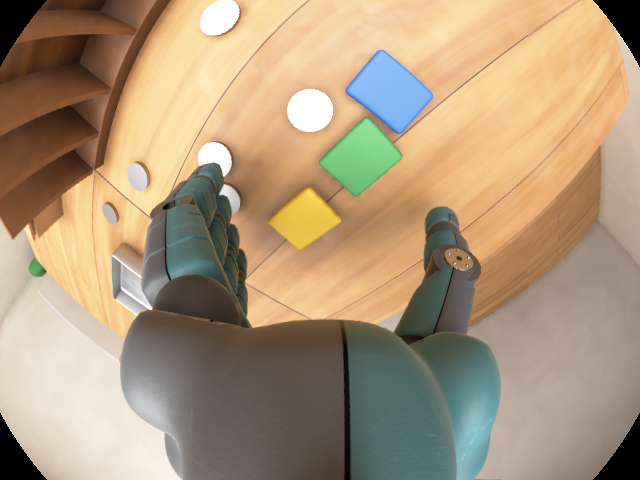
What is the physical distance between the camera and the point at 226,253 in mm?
148

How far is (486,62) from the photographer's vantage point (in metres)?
0.110

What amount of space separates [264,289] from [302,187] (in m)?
0.163

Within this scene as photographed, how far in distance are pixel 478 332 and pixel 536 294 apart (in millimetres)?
763

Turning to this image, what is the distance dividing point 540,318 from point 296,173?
2.537m

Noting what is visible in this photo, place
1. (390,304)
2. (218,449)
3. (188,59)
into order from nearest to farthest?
(218,449) < (188,59) < (390,304)

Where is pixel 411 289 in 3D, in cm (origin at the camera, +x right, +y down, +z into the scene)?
(13.0, 7.1, 28.9)

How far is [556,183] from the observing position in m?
0.168

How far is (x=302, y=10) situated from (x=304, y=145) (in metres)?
0.123

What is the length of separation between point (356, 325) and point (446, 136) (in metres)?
0.199

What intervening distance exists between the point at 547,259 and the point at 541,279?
11.17 inches

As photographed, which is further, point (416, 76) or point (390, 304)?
point (390, 304)

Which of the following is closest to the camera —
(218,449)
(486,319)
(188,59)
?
(218,449)

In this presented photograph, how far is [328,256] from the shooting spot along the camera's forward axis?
0.254 meters

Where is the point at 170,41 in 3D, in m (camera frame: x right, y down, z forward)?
(-0.136, -0.181, 0.106)

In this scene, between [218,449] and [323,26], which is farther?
[323,26]

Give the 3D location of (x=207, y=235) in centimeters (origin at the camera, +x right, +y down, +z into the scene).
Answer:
(-4.1, -0.2, 7.2)

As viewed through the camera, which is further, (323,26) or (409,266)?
(409,266)

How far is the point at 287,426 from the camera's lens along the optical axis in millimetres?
19

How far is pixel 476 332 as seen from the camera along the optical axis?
1.779 metres

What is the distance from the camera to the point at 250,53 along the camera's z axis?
126 mm

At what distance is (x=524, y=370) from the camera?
3.655 ft

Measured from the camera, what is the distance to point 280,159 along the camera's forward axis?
185 millimetres
